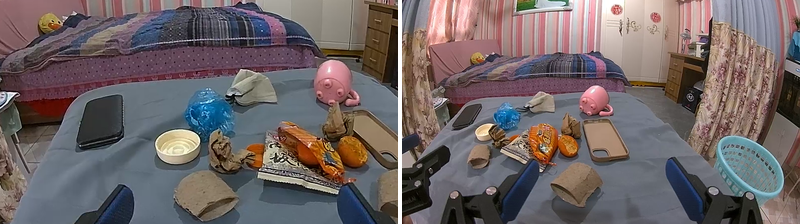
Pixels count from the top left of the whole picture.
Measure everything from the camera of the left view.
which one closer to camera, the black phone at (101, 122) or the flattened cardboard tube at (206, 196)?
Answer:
the flattened cardboard tube
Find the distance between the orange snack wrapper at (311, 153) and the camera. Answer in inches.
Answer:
11.0in
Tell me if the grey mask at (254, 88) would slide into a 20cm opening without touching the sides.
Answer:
yes
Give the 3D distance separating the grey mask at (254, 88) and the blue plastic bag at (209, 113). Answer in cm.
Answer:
14.2cm
